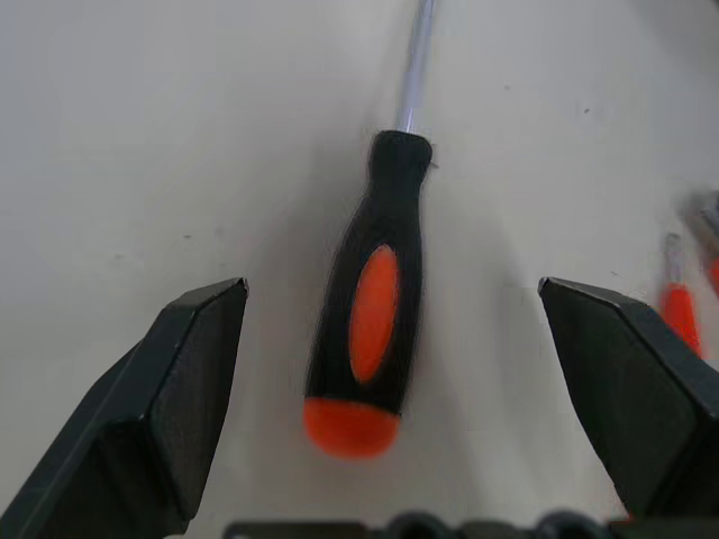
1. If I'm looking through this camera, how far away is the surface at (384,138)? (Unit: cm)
13.4
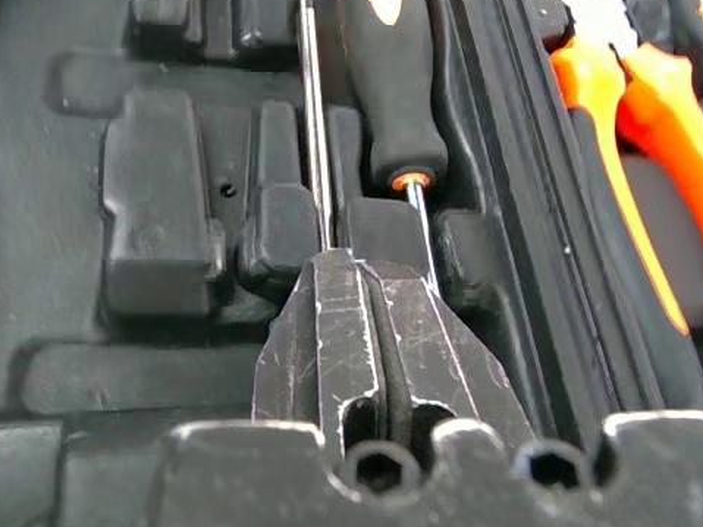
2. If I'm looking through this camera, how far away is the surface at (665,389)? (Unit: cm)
12.2
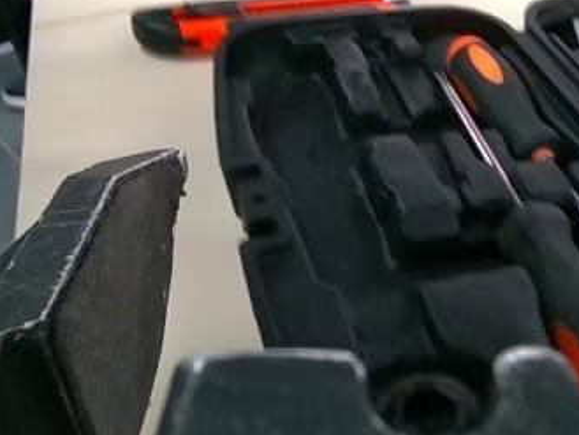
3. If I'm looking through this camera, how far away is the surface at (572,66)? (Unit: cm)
28.9
